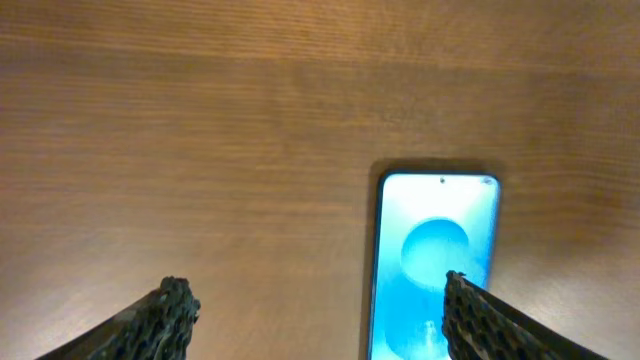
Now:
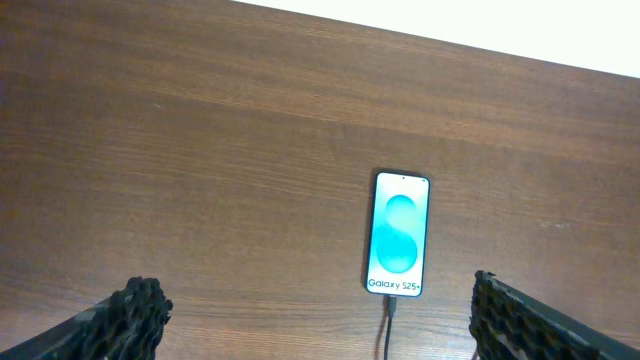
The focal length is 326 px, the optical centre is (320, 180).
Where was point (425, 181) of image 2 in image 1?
[491, 182]
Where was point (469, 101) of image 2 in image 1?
out of view
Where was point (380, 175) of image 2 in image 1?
[389, 182]
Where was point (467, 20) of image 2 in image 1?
out of view
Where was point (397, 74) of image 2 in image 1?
out of view
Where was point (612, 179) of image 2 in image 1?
out of view
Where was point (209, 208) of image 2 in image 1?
out of view
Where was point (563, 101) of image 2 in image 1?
out of view
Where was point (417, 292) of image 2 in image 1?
out of view
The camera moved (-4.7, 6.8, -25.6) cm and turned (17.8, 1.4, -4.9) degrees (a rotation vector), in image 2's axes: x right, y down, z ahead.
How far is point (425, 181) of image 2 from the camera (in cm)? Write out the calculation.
Same point in image 1: (491, 182)
Lens distortion: small
Corrected for the turn = (491, 182) rotated by (-17.8, -1.4, 4.9) degrees = (485, 301)
Parallax in y = 301 - 181 = 120 px
Pixels from centre = 301 - 180 = 121 px
Depth = (focal length × move down - pixels from centre × move ahead) / parallax = (326 × 6.8 - 121 × (-25.6)) / 120 = (2216.8 - (-3097.6)) / 120 = 5314.4 / 120 = 44.3 cm
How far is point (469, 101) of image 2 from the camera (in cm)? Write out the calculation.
Same point in image 1: out of view, so can't triangulate
Estimated depth ≈ 47.6 cm
